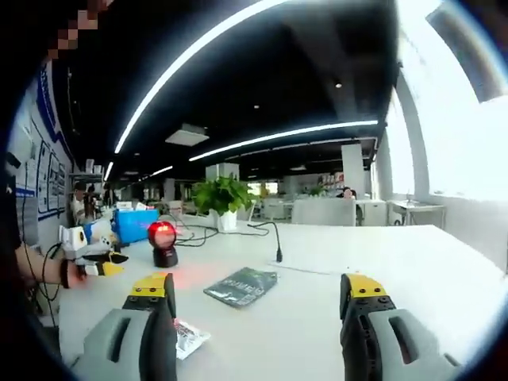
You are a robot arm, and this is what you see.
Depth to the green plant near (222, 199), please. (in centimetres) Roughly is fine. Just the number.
89
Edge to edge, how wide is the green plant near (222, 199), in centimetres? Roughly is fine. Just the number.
20
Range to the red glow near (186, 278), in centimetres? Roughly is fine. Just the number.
36
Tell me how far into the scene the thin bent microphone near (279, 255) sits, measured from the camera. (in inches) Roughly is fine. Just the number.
19
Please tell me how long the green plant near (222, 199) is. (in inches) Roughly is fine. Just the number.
12
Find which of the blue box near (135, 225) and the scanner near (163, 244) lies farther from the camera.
blue box
